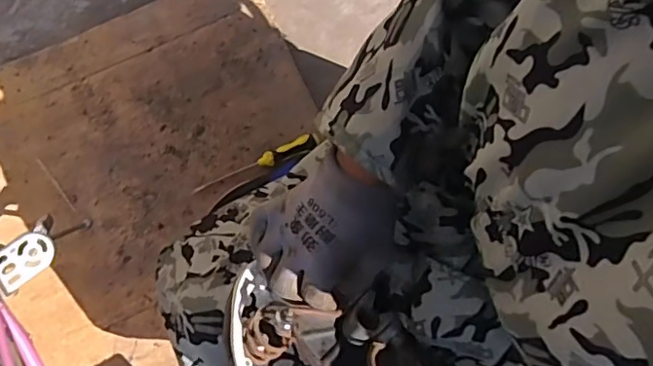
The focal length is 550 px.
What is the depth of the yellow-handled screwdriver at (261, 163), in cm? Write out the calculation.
Edges: (195, 194), (309, 134)
Real size parallel to the image plane ≈ 24.0 cm
Size in the image = √((309 - 195)² + (194 - 134)²) = 129 px
Depth = focal length · real size / size in the image = 550 · 24.0 / 129 = 102.3 cm
